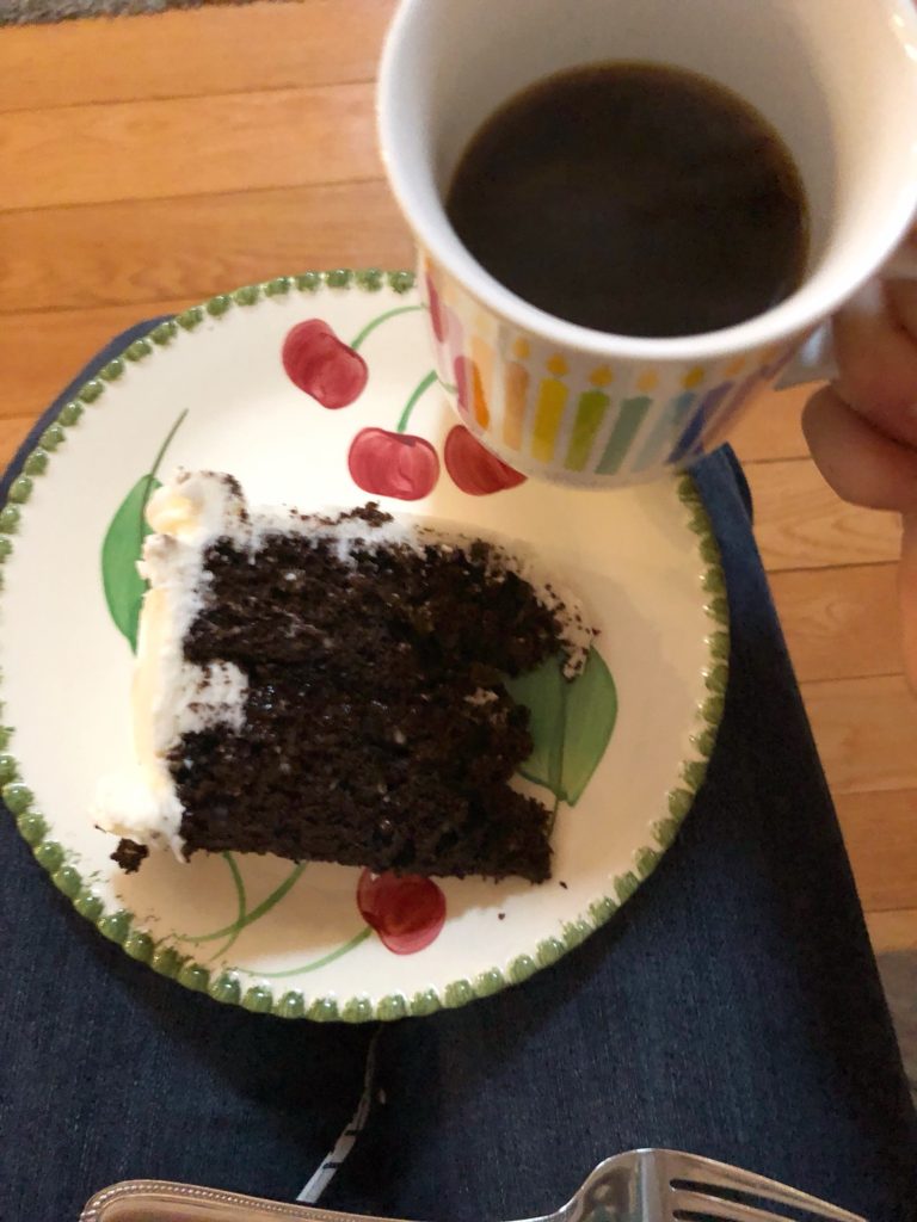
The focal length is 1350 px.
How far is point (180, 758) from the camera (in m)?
0.340
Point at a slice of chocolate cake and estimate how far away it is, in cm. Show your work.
Position in the image: (336, 690)
Edge pixels: (141, 646), (529, 736)
Apparent span = sqrt((529 - 141)**2 + (736 - 646)**2) = 398 px
Physical span ~ 10.3 cm
Distance from the camera = focal length * physical span / apparent span = 1350 * 10.3 / 398 = 34.9 cm
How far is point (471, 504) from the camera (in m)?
0.368
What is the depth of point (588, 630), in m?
0.355
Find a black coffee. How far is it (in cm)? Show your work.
Position in the image: (634, 201)
Edge pixels: (456, 171), (806, 233)
Apparent span = sqrt((806 - 456)**2 + (233 - 171)**2) = 355 px
Physical span ~ 7.5 cm
Distance from the camera = focal length * physical span / apparent span = 1350 * 7.5 / 355 = 28.5 cm
